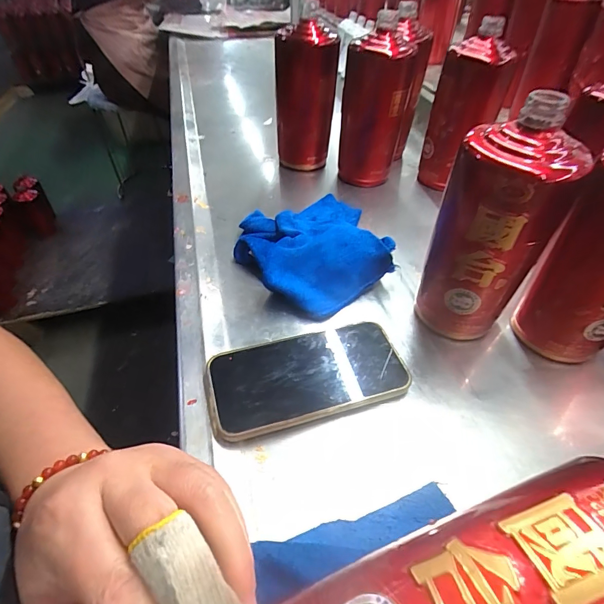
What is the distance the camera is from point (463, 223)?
29.5 cm

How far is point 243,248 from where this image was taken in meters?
0.417

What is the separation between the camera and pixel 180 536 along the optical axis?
14.1cm

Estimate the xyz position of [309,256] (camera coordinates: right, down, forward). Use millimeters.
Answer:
(7, -45, 383)

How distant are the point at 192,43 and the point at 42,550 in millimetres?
1112

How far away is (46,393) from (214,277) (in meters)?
0.186

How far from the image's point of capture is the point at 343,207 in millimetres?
512

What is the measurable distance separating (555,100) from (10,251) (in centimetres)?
145.0

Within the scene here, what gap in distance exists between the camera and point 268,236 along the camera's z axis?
1.400 feet

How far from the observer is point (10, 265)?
1198 millimetres

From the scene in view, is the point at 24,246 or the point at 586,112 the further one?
the point at 24,246

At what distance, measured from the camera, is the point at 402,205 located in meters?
0.538

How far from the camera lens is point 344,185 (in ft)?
1.845

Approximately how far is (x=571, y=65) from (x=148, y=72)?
3.687ft

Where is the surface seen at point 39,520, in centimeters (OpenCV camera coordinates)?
(-10.1, 8.4, 14.9)

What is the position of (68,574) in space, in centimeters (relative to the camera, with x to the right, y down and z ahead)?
(-8.2, 9.6, 13.6)

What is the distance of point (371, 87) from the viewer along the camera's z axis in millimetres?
576

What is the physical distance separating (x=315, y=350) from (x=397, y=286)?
13.4cm

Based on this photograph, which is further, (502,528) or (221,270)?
(221,270)

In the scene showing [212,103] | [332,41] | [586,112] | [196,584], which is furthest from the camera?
[212,103]

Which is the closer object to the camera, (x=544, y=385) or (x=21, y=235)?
(x=544, y=385)

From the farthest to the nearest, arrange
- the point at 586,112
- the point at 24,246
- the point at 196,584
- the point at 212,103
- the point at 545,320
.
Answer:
the point at 24,246 → the point at 212,103 → the point at 586,112 → the point at 545,320 → the point at 196,584

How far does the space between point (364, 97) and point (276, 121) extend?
144mm
